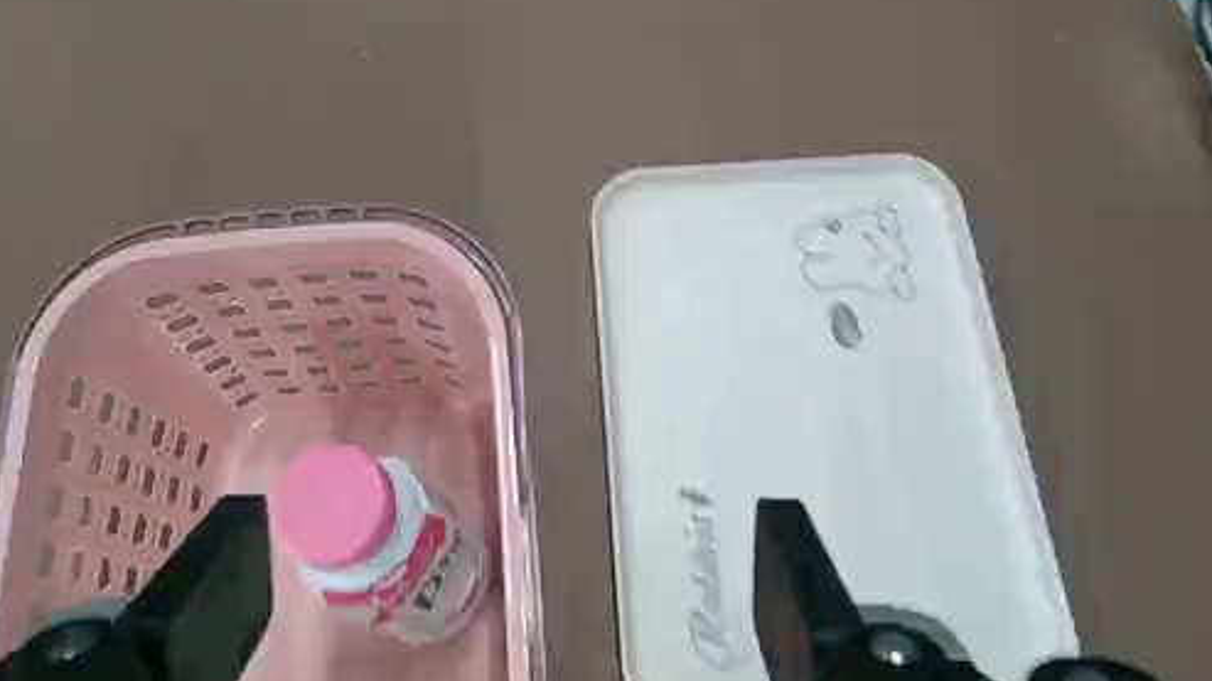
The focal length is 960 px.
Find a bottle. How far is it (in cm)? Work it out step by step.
Location: (392, 561)
Opposite edges: (322, 599), (429, 492)
Apparent size = √((429 − 322)² + (599 − 492)²) = 151 px
Actual size ≈ 5.2 cm
Depth = focal length × actual size / apparent size = 960 × 5.2 / 151 = 33.1 cm
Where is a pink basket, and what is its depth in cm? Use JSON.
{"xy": [210, 347], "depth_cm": 45.7}
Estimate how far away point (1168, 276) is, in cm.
55.3
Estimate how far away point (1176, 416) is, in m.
0.52
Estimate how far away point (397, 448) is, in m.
0.52
